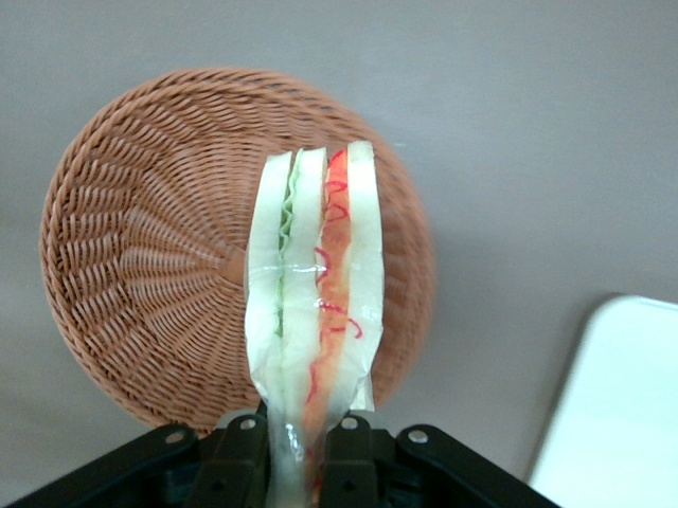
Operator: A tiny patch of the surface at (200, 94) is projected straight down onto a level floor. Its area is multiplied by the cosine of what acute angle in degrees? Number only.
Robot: 63
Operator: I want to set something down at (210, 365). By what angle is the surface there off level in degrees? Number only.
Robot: 6
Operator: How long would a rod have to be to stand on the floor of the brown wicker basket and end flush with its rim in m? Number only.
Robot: 0.047
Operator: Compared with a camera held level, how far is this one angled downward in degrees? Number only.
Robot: 78
